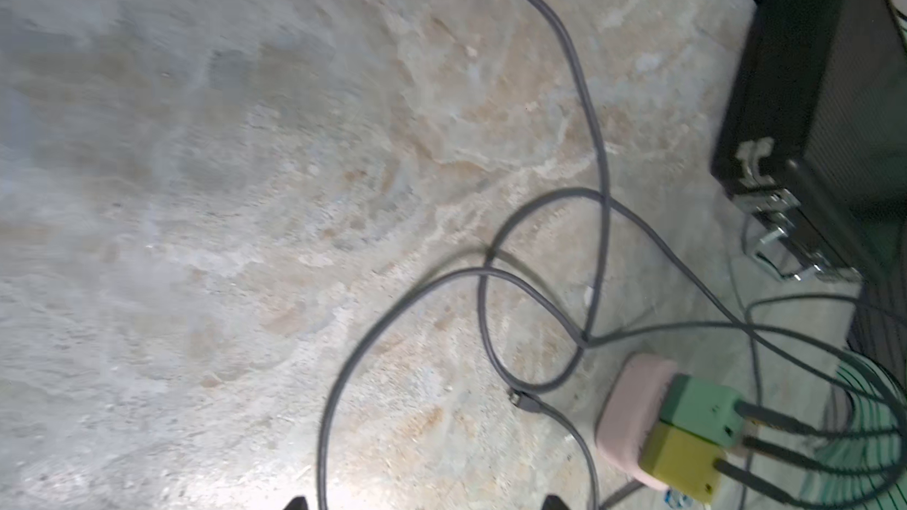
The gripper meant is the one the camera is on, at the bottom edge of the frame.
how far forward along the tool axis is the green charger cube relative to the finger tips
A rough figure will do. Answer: 16 cm.
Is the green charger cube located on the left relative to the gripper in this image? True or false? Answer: False.
